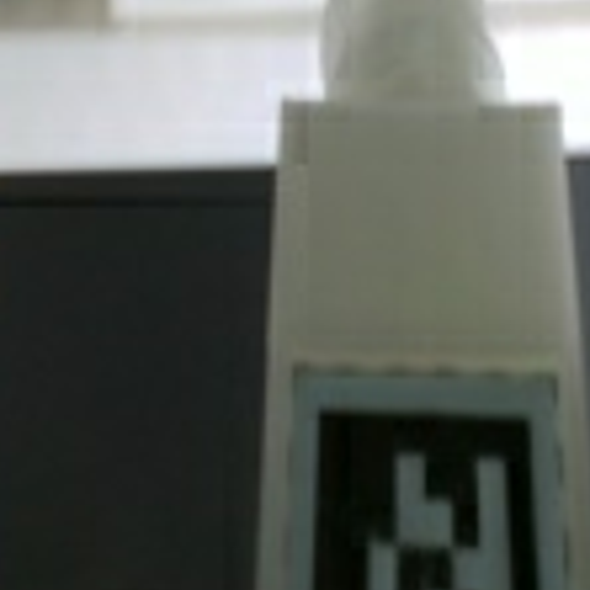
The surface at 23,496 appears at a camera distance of 11.2 inches.
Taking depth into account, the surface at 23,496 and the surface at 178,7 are 6.1 inches apart.
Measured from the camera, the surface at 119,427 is 10.6 inches away.
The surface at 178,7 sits 6.4 inches from the camera.
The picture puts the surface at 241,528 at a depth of 11.6 inches.
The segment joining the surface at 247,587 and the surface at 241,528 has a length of 0.9 inches.
